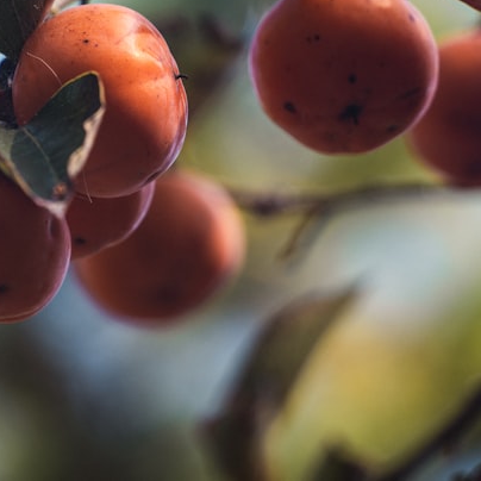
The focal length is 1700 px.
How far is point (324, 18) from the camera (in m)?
0.61
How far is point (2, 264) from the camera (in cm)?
54.8
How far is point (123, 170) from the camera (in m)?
0.54
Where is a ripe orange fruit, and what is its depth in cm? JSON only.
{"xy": [124, 92], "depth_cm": 54.2}
